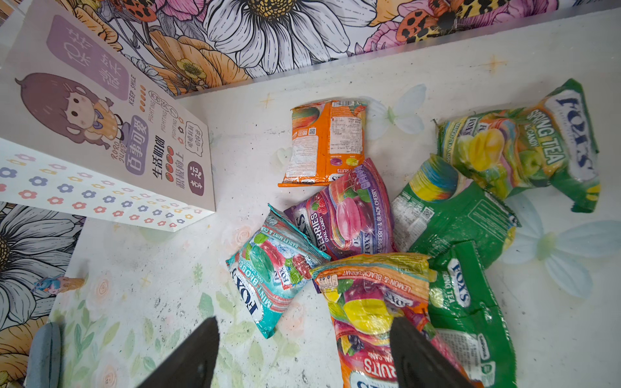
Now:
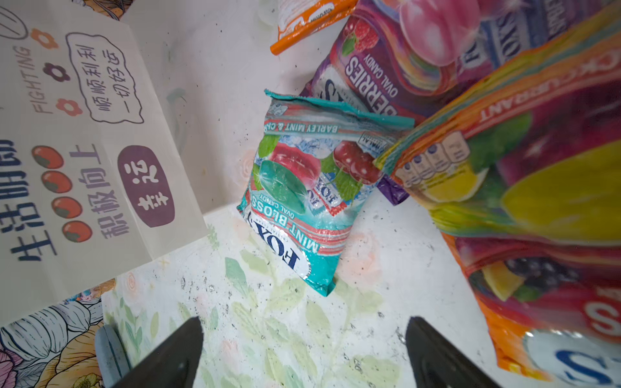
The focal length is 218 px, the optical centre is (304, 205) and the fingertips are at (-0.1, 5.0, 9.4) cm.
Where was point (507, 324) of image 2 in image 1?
[345, 368]
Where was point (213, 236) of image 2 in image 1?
[199, 273]
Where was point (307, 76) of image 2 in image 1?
[293, 201]
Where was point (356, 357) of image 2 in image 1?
[274, 387]
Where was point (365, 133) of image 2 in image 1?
[310, 254]
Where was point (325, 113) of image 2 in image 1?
[295, 234]
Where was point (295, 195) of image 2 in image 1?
[267, 270]
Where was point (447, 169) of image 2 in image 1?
[331, 287]
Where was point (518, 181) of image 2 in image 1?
[347, 302]
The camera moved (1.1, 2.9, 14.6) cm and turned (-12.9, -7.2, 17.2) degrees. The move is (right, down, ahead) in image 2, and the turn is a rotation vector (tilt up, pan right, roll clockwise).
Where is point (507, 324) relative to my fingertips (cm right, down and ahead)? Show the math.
Same point in image 1: (345, 368)
Lens distortion: small
With the camera's turn undone = (345, 368) rotated by (12.9, 7.2, -17.2) degrees = (403, 286)
Shift in x = 403 - 507 = -104 px
Pixels from centre = 403 - 304 = 99 px
Depth = (focal length * move right - pixels from centre * move ahead) / shift = (218 * 1.1 - 99 * 14.6) / (-104) = (239.8 - 1445.4) / (-104) = -1205.6 / (-104) = 11.6 cm
Right of the camera ~ 10.9 cm
Down from the camera ~ 5.9 cm
Offset = (right, down, depth) - fingertips = (10.9, 5.9, 11.6) - (-0.1, 5.0, 9.4) = (11.0, 0.9, 2.2) cm
Is that point where the fingertips would close? no
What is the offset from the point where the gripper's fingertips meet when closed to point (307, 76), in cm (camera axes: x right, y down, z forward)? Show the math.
Same point in image 1: (293, 201)
Lens distortion: small, but non-square pixels can throw off triangulation
Estimated depth ~ 21.0 cm
Right of the camera ~ 0.3 cm
Down from the camera ~ -11.7 cm
Offset = (right, down, depth) - fingertips = (0.3, -11.7, 21.0) - (-0.1, 5.0, 9.4) = (0.4, -16.7, 11.6) cm
Is that point where the fingertips would close? no
